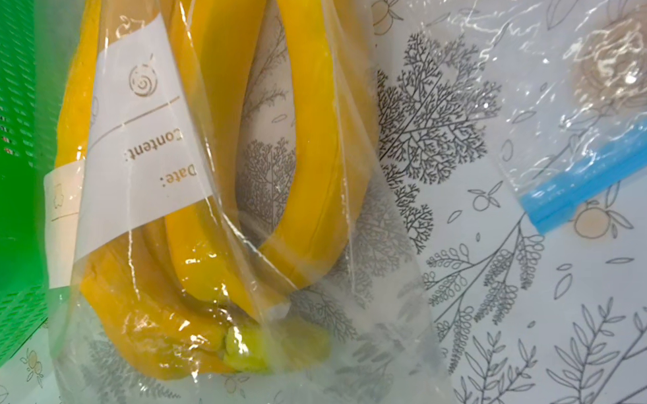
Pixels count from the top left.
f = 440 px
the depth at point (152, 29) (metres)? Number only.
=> 0.163
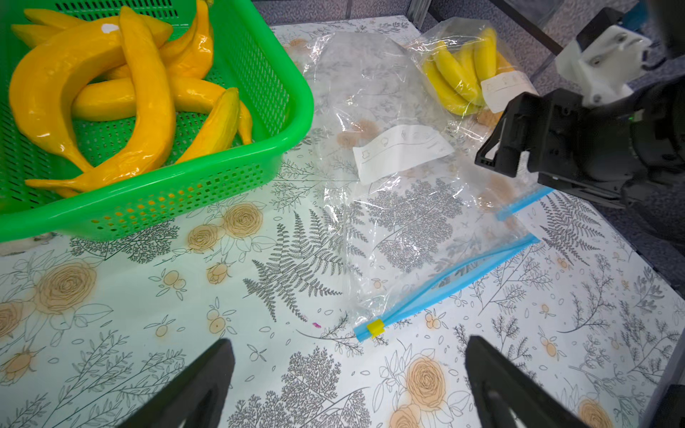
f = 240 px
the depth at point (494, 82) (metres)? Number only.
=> 0.370
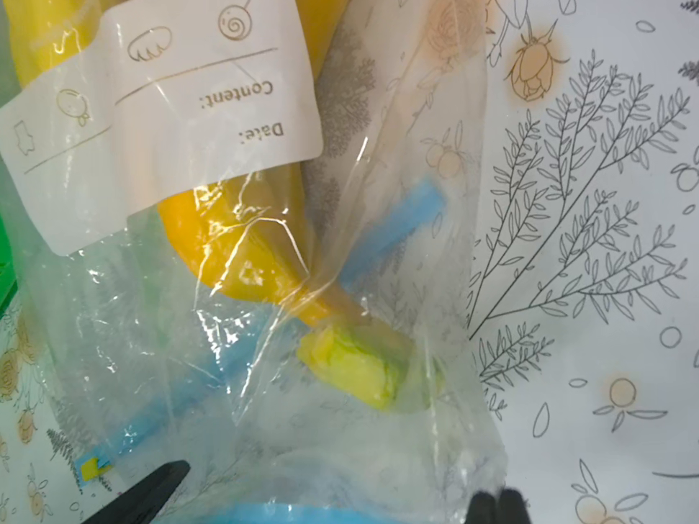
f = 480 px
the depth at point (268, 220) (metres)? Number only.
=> 0.170
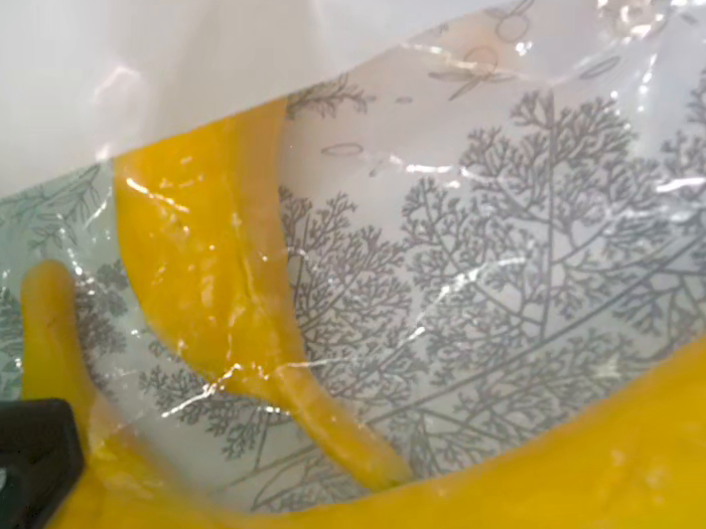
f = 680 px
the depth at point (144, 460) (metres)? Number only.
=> 0.138
